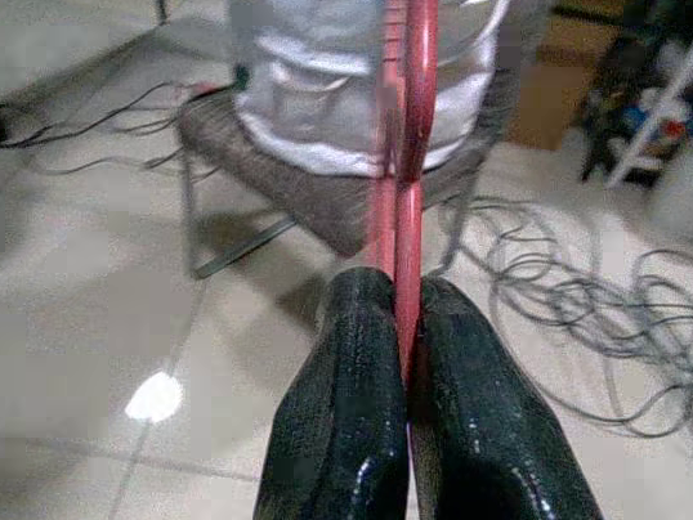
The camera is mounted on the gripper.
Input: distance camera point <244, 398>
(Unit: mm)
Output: Approximately 896 mm.
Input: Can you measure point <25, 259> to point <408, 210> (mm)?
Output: Approximately 1157 mm.
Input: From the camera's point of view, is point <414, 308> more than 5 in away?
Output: No.
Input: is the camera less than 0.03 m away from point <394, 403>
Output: No.
